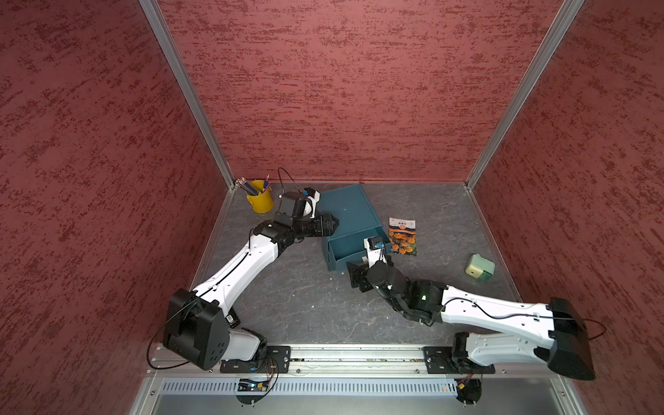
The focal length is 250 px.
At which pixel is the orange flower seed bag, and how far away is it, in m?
(402, 232), 1.057 m
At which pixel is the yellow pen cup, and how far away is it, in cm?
(260, 203), 105.4 cm
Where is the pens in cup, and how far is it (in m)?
(240, 182), 0.985 m
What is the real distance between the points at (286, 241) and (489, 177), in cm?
99.4
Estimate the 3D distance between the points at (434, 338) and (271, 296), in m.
0.56
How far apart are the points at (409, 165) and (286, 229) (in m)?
0.80
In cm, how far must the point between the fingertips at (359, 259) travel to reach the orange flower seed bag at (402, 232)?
36.5
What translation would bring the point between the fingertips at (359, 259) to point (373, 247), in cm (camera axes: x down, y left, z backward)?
-5.7, -2.6, 12.0
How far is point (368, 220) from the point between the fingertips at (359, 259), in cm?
13.6
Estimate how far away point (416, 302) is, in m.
0.54
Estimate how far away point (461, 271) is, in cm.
94.5
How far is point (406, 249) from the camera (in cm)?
99.9
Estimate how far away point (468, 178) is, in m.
1.25
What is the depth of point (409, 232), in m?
1.06
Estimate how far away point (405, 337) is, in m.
0.80
